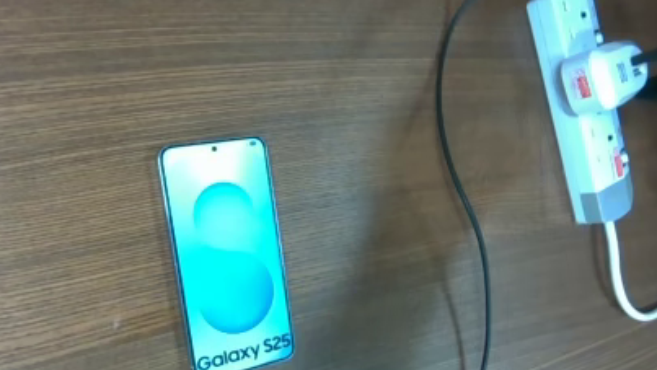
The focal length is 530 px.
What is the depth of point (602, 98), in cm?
41.1
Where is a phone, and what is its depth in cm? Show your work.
Location: (217, 191)
Opposite edges: (177, 265), (280, 249)
Apparent span = sqrt((280 - 177)^2 + (265 - 249)^2) = 104 px
Actual span ≈ 6.7 cm
Depth = focal length * actual span / apparent span = 530 * 6.7 / 104 = 34.1 cm
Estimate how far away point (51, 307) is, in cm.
29.5
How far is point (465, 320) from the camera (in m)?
0.42
